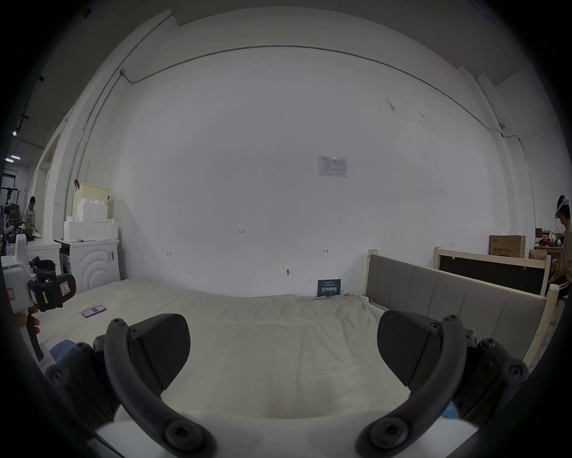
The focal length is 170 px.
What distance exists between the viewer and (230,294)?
3.887ft

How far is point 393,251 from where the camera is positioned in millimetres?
1228

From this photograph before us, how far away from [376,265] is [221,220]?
44.66 inches

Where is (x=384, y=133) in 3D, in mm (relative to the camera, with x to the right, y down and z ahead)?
(908, -893, 1241)

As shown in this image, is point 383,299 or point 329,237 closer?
point 383,299

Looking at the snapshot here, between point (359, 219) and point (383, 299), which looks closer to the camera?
point (383, 299)

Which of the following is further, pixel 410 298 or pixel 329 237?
pixel 329 237

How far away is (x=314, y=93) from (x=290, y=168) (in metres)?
0.830

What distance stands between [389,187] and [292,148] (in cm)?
87.4

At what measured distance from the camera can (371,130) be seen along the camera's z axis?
4.060 feet

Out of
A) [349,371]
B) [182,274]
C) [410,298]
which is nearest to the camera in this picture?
[349,371]

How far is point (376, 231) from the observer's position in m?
1.226

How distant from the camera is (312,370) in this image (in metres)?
0.434

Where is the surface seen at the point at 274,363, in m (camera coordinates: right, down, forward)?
(-0.043, 0.469, 0.475)

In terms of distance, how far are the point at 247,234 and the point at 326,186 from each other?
2.245 ft

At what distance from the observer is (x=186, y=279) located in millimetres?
1179

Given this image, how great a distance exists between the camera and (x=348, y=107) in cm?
123.3

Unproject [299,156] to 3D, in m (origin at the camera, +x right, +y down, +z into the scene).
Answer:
(0.100, -0.560, 1.216)

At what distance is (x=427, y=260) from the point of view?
4.052 ft

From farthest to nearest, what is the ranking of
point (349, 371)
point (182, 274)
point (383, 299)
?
point (182, 274), point (383, 299), point (349, 371)

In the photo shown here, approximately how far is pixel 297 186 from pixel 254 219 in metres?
0.394

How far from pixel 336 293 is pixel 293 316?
1.661 ft

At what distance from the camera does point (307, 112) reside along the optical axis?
1.220 m
